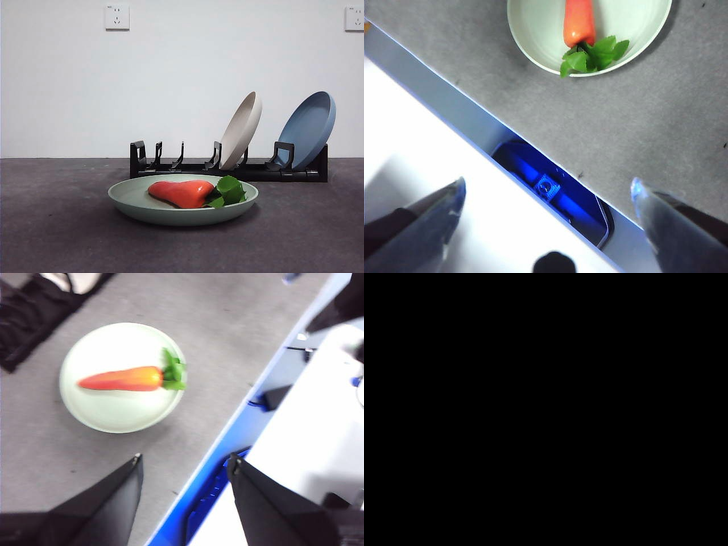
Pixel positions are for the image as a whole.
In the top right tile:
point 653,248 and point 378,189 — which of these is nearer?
point 653,248

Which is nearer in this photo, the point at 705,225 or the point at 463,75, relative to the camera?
the point at 705,225

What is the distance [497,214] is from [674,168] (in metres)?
0.226

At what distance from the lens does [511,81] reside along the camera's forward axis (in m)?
0.354

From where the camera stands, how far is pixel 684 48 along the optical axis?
0.305 meters

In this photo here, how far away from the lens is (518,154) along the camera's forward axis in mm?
989

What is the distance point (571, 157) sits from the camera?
323mm

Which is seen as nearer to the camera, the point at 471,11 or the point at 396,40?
the point at 471,11

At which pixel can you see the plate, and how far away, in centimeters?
(529, 29), 35.5 centimeters

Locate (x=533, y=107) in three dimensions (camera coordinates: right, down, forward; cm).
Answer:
(-2.2, -3.8, 34.2)

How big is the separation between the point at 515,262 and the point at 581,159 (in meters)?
0.154

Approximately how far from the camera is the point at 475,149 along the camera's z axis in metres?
0.357

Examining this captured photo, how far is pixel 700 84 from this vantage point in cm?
29.6

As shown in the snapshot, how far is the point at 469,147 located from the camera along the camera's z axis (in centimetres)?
35.9

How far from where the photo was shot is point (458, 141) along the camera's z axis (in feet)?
1.194

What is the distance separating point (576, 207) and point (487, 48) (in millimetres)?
703

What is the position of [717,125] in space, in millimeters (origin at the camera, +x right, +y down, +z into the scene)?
(186, -12, 287)

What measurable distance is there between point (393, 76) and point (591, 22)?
32.0 centimetres
